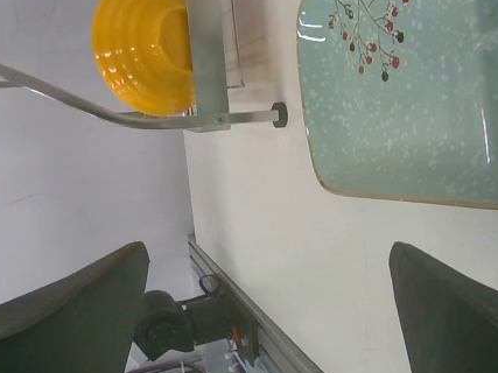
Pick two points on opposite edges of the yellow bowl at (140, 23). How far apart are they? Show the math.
Actual span ≈ 8.1 cm
Opposite edges: (94, 50), (189, 41)
Span in pixels = √((189 − 94)² + (50 − 41)²) = 95 px
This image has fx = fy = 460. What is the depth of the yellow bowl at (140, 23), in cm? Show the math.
Distance = focal length × actual span ÷ span in pixels = 460 × 8.1 ÷ 95 = 39.2 cm
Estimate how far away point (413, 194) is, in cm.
22.8
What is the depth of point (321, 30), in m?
0.298
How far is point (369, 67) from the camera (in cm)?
27.1
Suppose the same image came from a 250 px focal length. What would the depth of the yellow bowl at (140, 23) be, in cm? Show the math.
Distance = focal length × actual span ÷ span in pixels = 250 × 8.1 ÷ 95 = 21.3 cm
